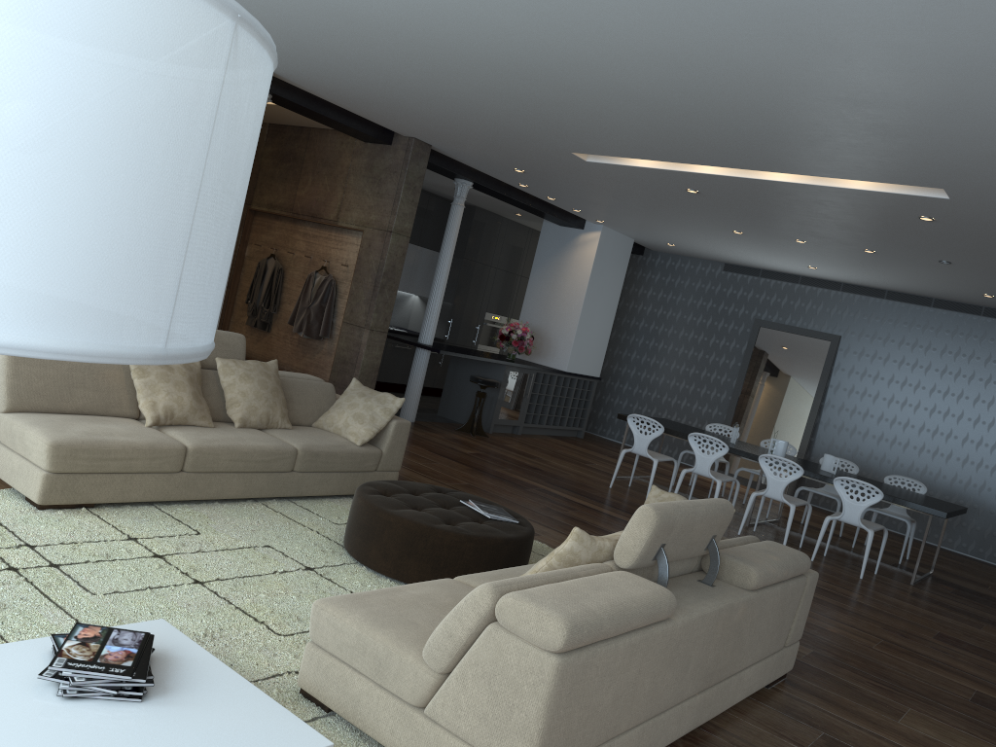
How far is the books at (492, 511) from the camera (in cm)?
497.8
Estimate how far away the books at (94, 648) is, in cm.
253.0
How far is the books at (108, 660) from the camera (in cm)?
253.8
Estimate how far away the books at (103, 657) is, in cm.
253.1
